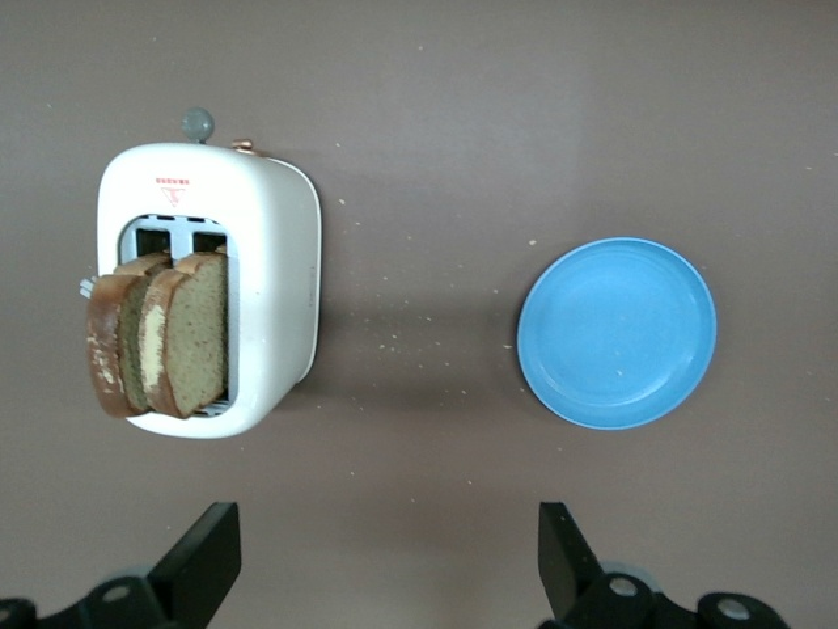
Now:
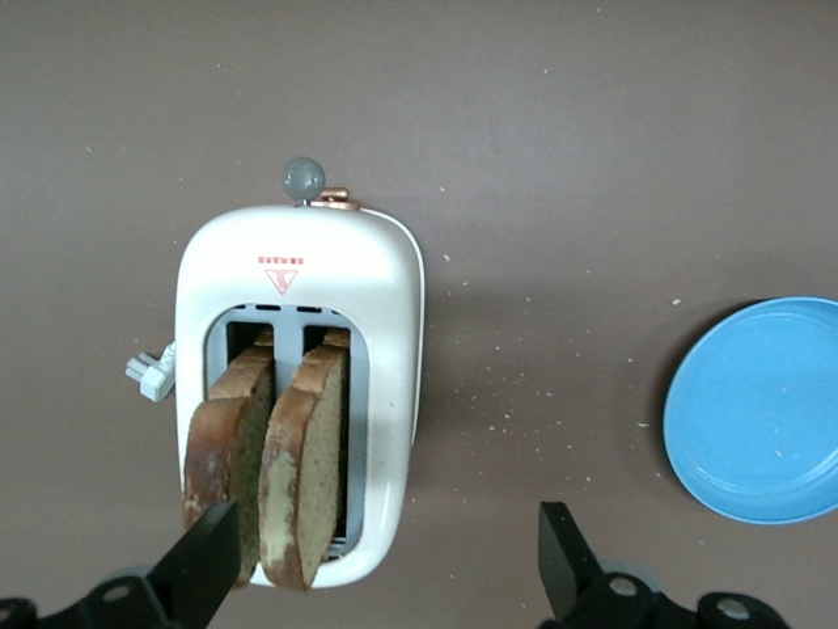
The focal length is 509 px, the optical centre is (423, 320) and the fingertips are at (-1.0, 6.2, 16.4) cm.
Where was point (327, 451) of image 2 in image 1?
[205, 323]
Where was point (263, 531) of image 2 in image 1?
[143, 362]
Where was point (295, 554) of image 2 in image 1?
[166, 381]
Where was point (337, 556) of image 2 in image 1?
[220, 412]
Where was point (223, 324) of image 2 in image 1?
[132, 230]
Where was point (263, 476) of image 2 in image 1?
[142, 322]
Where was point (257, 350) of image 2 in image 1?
[161, 253]
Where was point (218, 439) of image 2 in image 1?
[111, 296]
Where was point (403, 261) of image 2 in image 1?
[269, 185]
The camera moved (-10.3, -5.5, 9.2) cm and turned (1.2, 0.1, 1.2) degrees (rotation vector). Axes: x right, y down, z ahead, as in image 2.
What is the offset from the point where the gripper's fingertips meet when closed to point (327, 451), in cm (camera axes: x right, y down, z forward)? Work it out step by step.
Match in image 1: (205, 323)
Lens distortion: small
Corrected for the turn = (205, 323) rotated by (-1.2, -0.1, -1.2) degrees = (204, 338)
Disparity in x = 204 − 327 = -123 px
Pixels from centre = 204 − 423 = -219 px
Depth = (focal length × move right − pixels from centre × move ahead) ÷ disparity = (509 × (-10.3) − (-219) × 9.2) ÷ (-123) = (-5242.7 − (-2014.8)) ÷ (-123) = -3227.9 ÷ (-123) = 26.2 cm
Right of the camera = (x − centre x) × depth ÷ focal length = (327 − 423) × 26.2 ÷ 509 = -4.9 cm
Down from the camera = (y − centre y) × depth ÷ focal length = (451 − 320) × 26.2 ÷ 509 = 6.7 cm
Offset = (right, down, depth) − fingertips = (-4.9, 6.7, 26.2) − (-1.0, 6.2, 16.4) = (-3.9, 0.5, 9.8) cm
Between the fingers? no
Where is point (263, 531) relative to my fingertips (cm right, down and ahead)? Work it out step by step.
Match in image 1: (143, 362)
Lens distortion: small
Corrected for the turn = (143, 362) rotated by (-1.2, -0.1, -1.2) degrees = (142, 379)
Disparity in y = 379 − 531 = -152 px
Pixels from centre = 379 − 320 = 59 px
Depth = (focal length × move down − pixels from centre × move ahead) ÷ disparity = (509 × (-5.5) − 59 × 9.2) ÷ (-152) = (-2799.5 − 542.8) ÷ (-152) = -3342.3 ÷ (-152) = 22.0 cm
Right of the camera = (x − centre x) × depth ÷ focal length = (263 − 423) × 22.0 ÷ 509 = -6.9 cm
Down from the camera = (y − centre y) × depth ÷ focal length = (531 − 320) × 22.0 ÷ 509 = 9.1 cm
Offset = (right, down, depth) − fingertips = (-6.9, 9.1, 22.0) − (-1.0, 6.2, 16.4) = (-5.9, 2.9, 5.6) cm
Between the fingers? no
